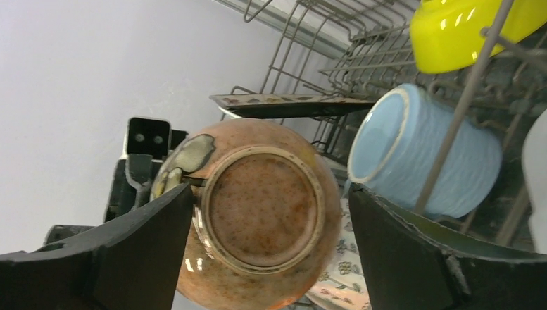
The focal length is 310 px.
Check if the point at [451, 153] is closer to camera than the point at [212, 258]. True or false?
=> False.
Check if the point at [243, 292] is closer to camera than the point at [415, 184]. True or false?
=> True.
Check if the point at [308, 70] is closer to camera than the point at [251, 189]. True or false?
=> False.
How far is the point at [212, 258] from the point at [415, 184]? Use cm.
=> 15.7 cm.
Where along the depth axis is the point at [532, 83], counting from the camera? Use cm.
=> 23.3 cm.
